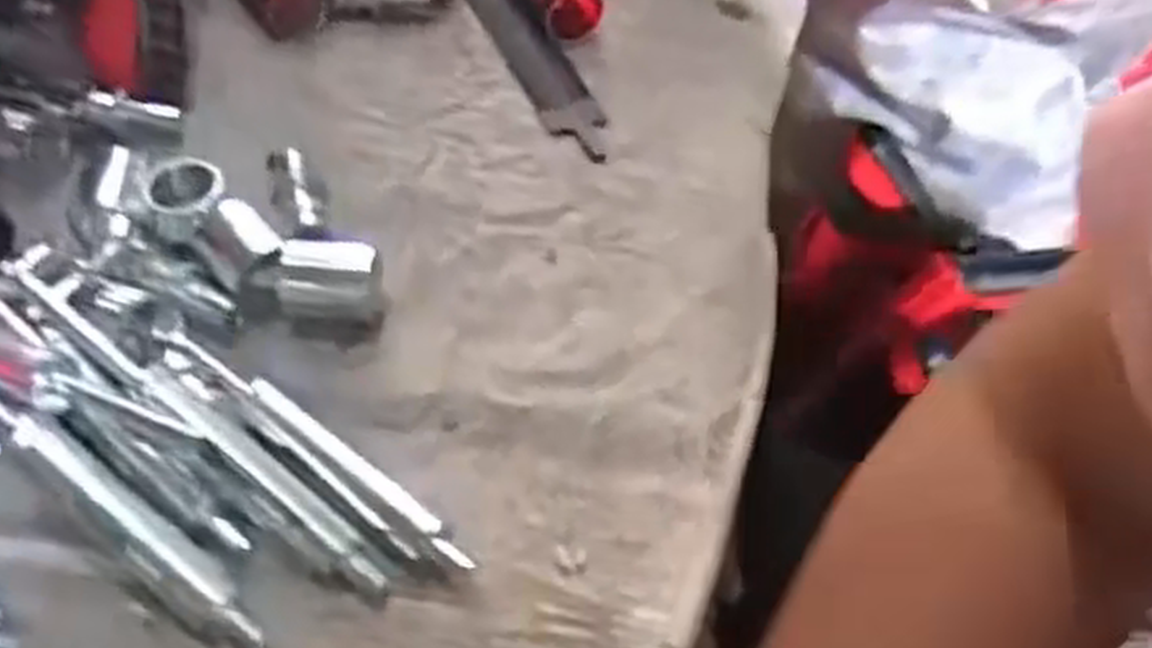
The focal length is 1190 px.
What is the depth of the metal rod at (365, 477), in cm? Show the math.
Opposite edges: (248, 392), (469, 576)
Real size ≈ 9.4 cm
Size in pixels = √((469 − 248)² + (576 − 392)²) = 288 px
Depth = focal length × real size ÷ size in pixels = 1190 × 9.4 ÷ 288 = 38.8 cm
